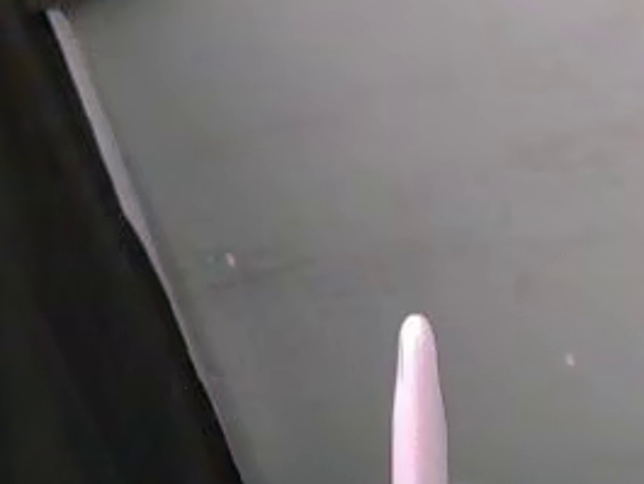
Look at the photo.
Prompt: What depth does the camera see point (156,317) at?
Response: Somewhere near 97.2 centimeters.

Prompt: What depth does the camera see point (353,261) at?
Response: Somewhere near 85.5 centimeters.

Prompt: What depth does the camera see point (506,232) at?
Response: Somewhere near 75.7 centimeters.

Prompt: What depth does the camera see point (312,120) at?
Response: Somewhere near 83.0 centimeters.

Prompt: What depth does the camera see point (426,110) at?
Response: Somewhere near 76.1 centimeters.

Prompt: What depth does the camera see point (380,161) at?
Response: Somewhere near 80.4 centimeters.

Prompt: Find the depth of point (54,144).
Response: Somewhere near 94.7 centimeters.

